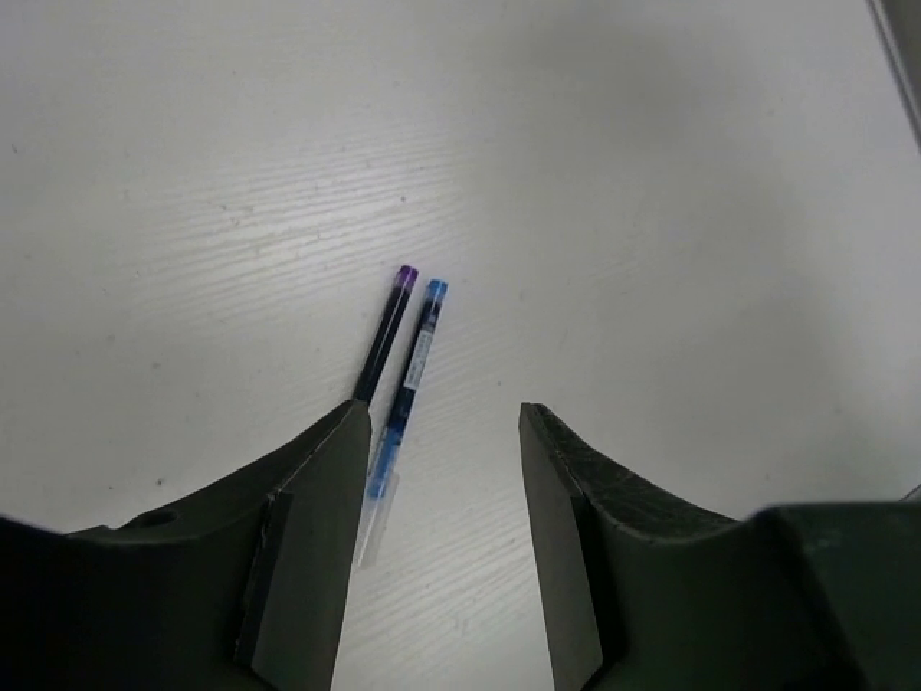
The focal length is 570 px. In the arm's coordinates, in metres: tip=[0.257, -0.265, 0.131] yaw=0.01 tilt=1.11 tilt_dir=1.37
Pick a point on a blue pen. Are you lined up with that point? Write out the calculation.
Blue pen: at (382, 478)
Going straight down, the gripper lands at: (349, 433)
Error right in the image: about 0.015 m
Error up in the image: about -0.021 m
Image right, in the arm's axes = (cos(yaw), sin(yaw)) = (cos(0.01), sin(0.01)) = (1.000, 0.010)
Image up, in the arm's axes = (-sin(yaw), cos(yaw)) = (-0.010, 1.000)
Move = error right * image right + error up * image up = 0.015 * (1.000, 0.010) + (-0.021) * (-0.010, 1.000) = (0.015, -0.021) m
Goal = tip + move = (0.257, -0.265) + (0.015, -0.021) = (0.272, -0.286) m
Distance to move = sqrt(0.015^2 + (-0.021)^2) = 0.026 m
Lined up (within 0.02 m)? 0.026 >= 0.02, so no
